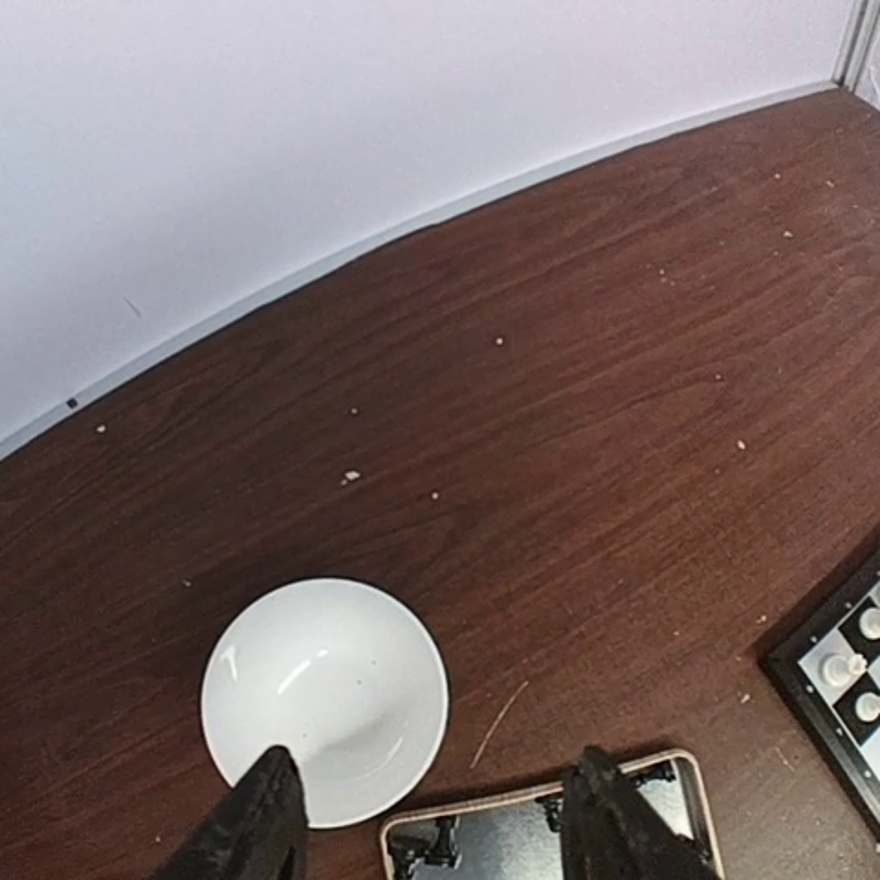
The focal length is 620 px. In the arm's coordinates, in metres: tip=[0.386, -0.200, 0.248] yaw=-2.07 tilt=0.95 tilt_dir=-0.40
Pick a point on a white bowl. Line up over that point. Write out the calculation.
White bowl: pixel (327, 670)
Spot straight below the gripper: (492, 777)
Offset right in the image ≈ -0.086 m
Offset up in the image ≈ 0.058 m
Image right, in the arm's axes = (cos(yaw), sin(yaw)) = (cos(-2.07), sin(-2.07)) = (-0.479, -0.878)
Image up, in the arm's axes = (-sin(yaw), cos(yaw)) = (0.878, -0.479)
Move = offset right · image right + offset up · image up = -0.086 · (-0.479, -0.878) + 0.058 · (0.878, -0.479) = (0.092, 0.048) m
Target = tip + move = (0.386, -0.200) + (0.092, 0.048) = (0.478, -0.152) m
Length of the move = √(0.092² + 0.048²) = 0.104 m
Lined up already (within 0.02 m)? 0.104 ≥ 0.02, so no
